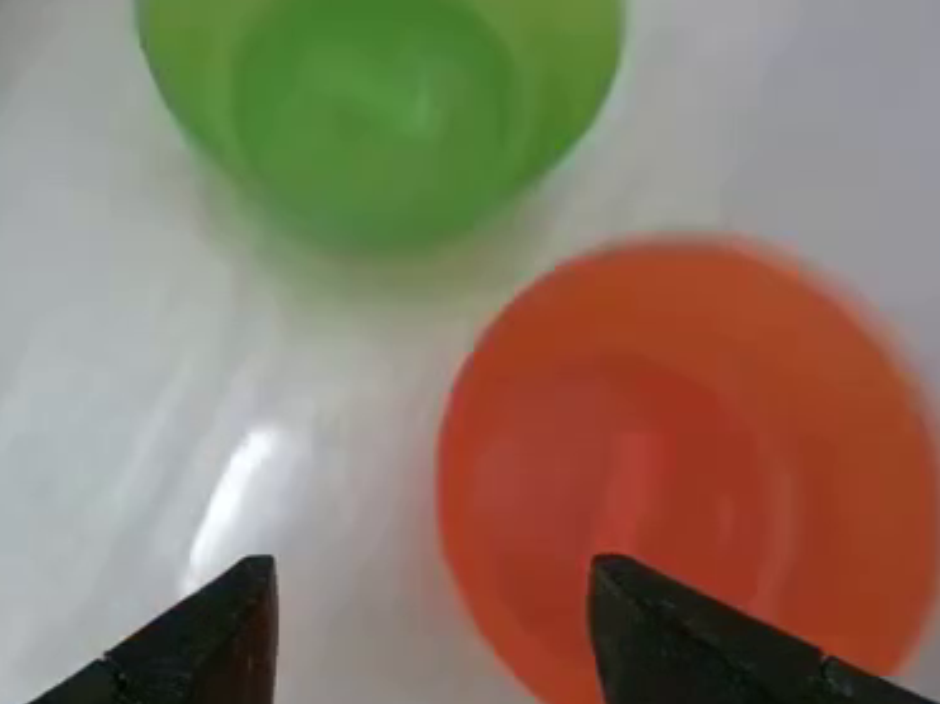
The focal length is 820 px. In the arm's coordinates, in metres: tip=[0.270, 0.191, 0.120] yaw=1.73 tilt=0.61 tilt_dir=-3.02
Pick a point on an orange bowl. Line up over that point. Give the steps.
Orange bowl: at (687, 426)
Where the gripper would land: (391, 629)
Error right in the image ≈ 0.078 m
Error up in the image ≈ 0.051 m
Image right, in the arm's axes = (cos(yaw), sin(yaw)) = (cos(1.73), sin(1.73)) = (-0.159, 0.987)
Image up, in the arm's axes = (-sin(yaw), cos(yaw)) = (-0.987, -0.159)
Move = error right · image right + error up · image up = 0.078 · (-0.159, 0.987) + 0.051 · (-0.987, -0.159) = (-0.063, 0.069) m
Target = tip + move = (0.270, 0.191) + (-0.063, 0.069) = (0.207, 0.260) m
Distance to move = √((-0.063)² + 0.069²) = 0.093 m
Lined up to begin with (within 0.02 m)? 0.093 ≥ 0.02, so no
